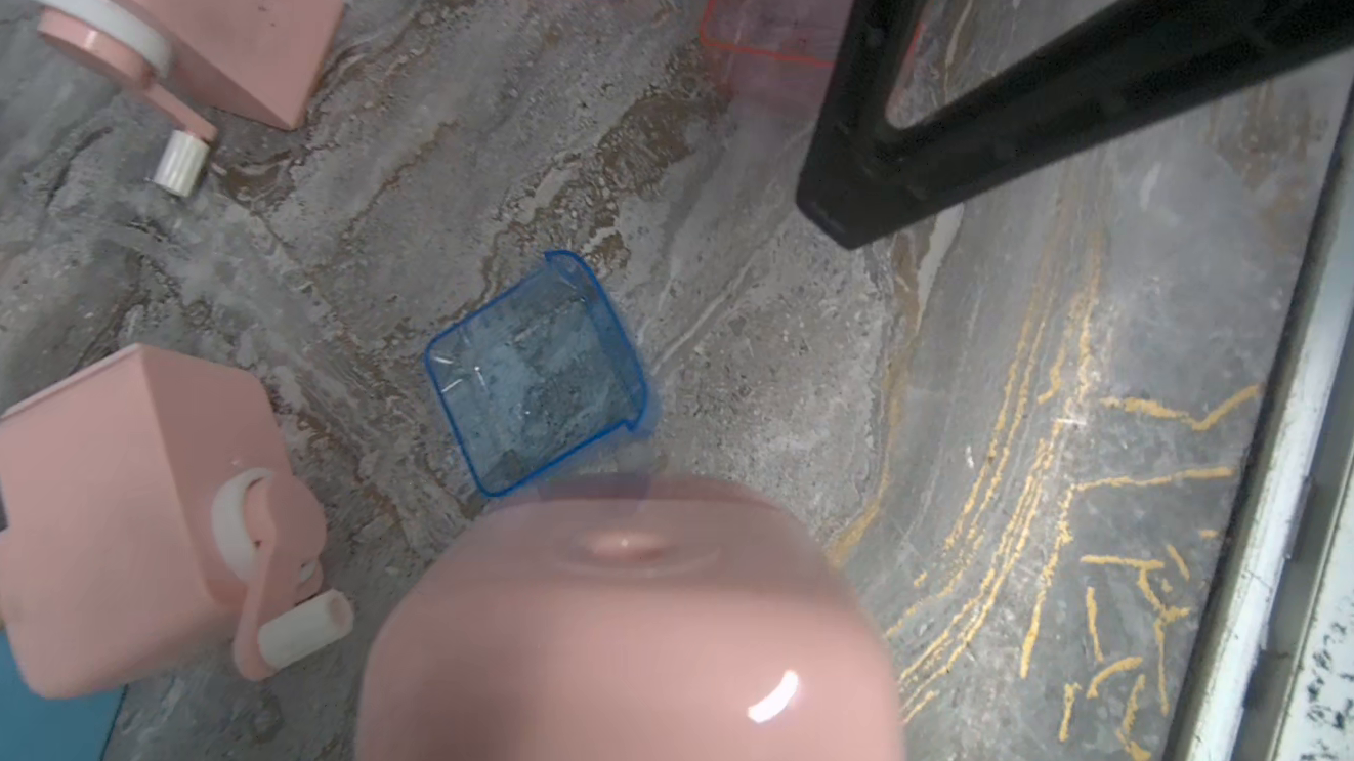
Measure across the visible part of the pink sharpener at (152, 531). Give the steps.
Physical span: about 7.9 cm
Opposite edges: (102, 362), (190, 656)
Span in the image = sqrt((190 - 102)^2 + (656 - 362)^2) = 307 px
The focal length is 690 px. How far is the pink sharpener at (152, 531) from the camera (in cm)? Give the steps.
Depth = focal length * physical span / span in the image = 690 * 7.9 / 307 = 17.8 cm
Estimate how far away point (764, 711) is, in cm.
6.3
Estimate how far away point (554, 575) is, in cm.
7.2
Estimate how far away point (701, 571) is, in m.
0.074
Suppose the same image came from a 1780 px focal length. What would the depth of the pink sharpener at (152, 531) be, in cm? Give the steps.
Depth = focal length * physical span / span in the image = 1780 * 7.9 / 307 = 45.8 cm
